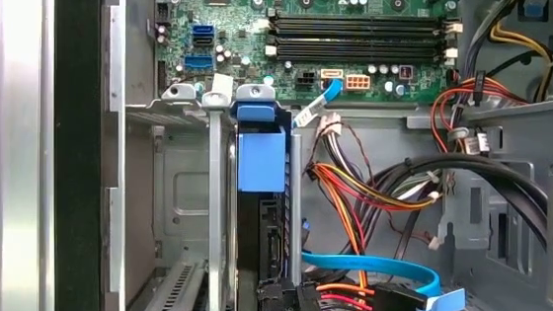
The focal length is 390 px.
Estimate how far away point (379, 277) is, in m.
0.324
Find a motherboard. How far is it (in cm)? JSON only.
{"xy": [289, 0], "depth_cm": 31.7}
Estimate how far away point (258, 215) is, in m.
0.183
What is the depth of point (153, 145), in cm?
32.9
